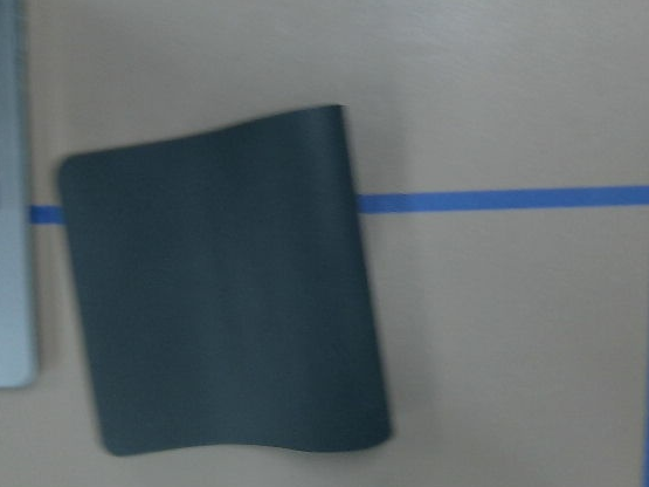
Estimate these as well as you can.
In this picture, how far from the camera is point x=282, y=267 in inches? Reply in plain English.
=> Close to 10.7 inches.
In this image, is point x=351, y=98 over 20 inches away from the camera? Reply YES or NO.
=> NO
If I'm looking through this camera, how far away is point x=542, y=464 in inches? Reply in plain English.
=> Its depth is about 11.5 inches.
